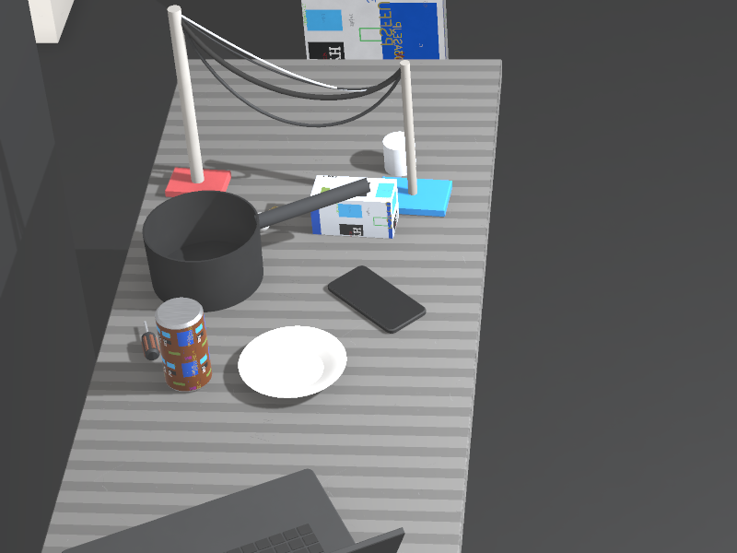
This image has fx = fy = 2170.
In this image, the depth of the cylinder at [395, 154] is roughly 3.3 m.
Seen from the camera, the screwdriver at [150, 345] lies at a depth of 3.1 m.
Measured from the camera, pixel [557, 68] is 5.0 m away.
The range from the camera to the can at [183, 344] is 2.9 m.
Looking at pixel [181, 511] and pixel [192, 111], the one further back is pixel [192, 111].
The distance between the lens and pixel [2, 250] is 3.5 m.
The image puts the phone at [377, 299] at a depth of 3.1 m.
